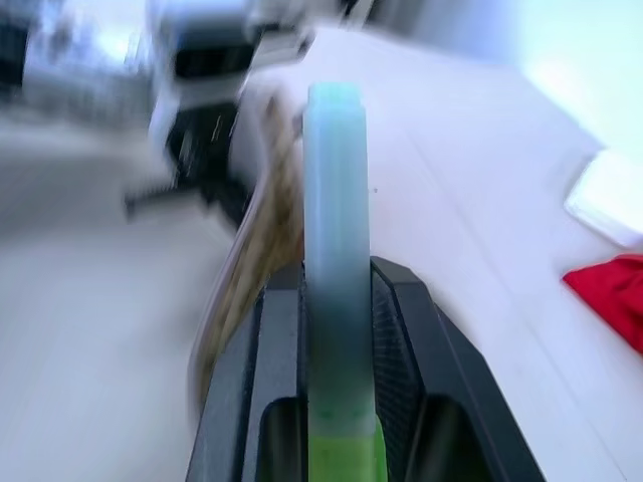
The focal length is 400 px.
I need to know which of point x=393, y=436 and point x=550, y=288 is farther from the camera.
point x=550, y=288
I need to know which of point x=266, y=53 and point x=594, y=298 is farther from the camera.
point x=594, y=298
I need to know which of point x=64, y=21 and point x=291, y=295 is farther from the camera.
point x=64, y=21
